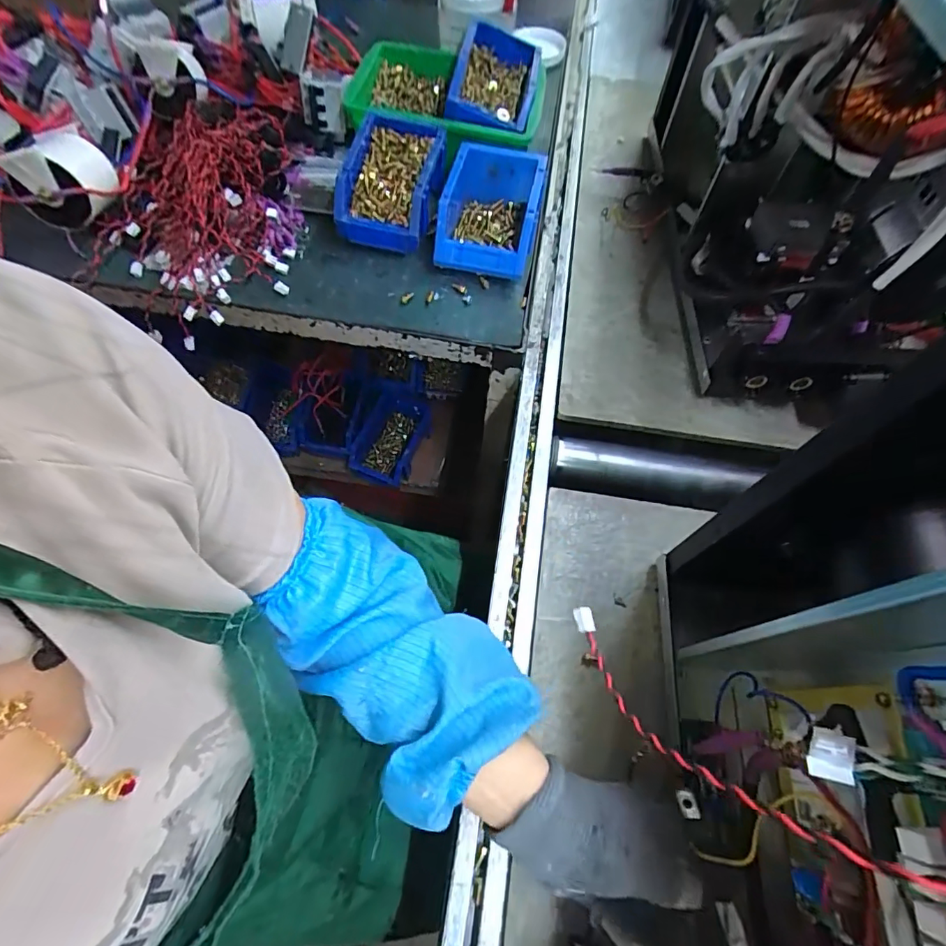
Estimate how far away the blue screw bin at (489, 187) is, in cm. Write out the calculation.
Edge pixels: (500, 147), (476, 274)
Actual size: about 15.8 cm
Apparent size = sqrt((500 - 476)^2 + (274 - 147)^2) = 129 px
Focal length: about 490 px
Distance from the camera = focal length * actual size / apparent size = 490 * 15.8 / 129 = 60.0 cm
